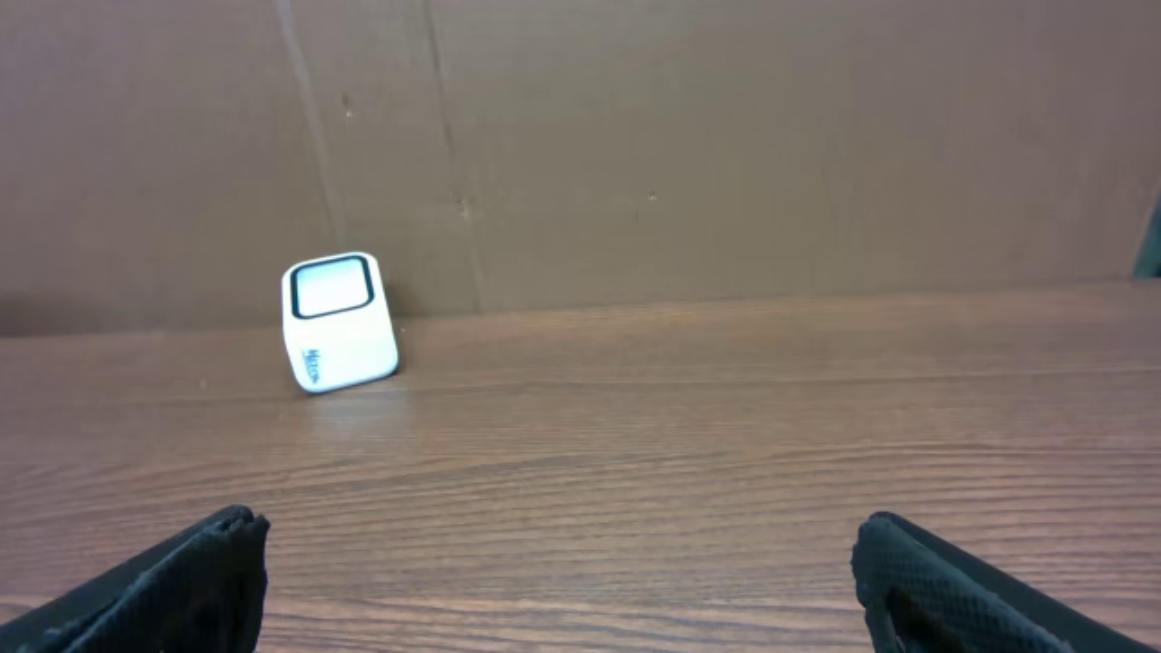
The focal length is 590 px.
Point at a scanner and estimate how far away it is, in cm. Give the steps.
Pixel: (341, 321)
Edge pixels: (284, 334), (388, 309)
Size in pixels = √((388 − 284)² + (334 − 309)²) = 107 px
Actual size ≈ 8.9 cm
Depth = focal length × actual size / size in pixels = 590 × 8.9 / 107 = 49.1 cm
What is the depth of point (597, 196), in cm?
59.4
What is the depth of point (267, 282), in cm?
67.5
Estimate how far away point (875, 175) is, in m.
0.559
